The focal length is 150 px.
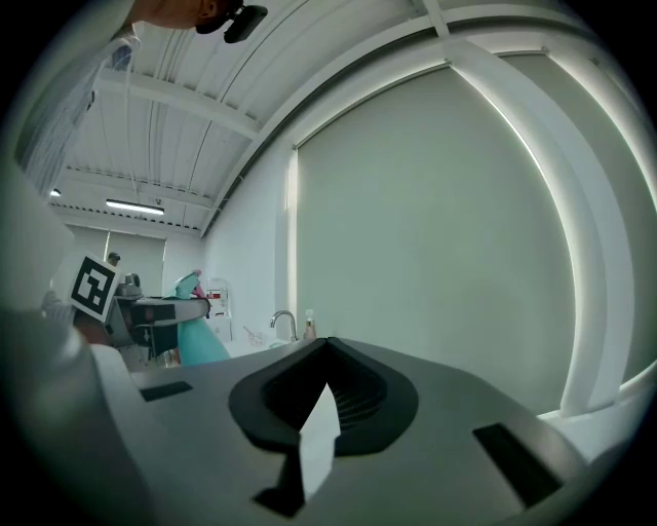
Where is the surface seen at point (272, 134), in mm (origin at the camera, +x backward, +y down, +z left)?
(-1446, -1494, 655)

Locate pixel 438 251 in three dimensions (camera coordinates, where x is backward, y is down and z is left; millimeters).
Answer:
(-585, -47, -474)

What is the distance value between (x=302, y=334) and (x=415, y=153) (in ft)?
4.358

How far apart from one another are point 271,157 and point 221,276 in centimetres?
180.7

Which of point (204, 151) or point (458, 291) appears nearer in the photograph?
point (458, 291)

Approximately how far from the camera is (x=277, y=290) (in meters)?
1.033

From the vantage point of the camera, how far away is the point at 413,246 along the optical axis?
0.658 metres

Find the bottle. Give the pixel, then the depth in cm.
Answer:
(196,334), 17.8 cm

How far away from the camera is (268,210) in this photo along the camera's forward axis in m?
1.223

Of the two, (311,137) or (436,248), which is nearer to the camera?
(436,248)

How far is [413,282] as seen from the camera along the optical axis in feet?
2.104

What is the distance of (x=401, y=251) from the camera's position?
0.689 meters

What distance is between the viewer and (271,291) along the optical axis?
1045mm

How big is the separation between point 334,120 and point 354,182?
0.786m

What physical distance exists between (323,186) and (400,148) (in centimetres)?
57.7

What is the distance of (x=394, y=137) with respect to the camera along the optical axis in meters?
0.748

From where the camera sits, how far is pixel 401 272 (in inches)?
26.71

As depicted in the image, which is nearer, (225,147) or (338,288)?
(338,288)
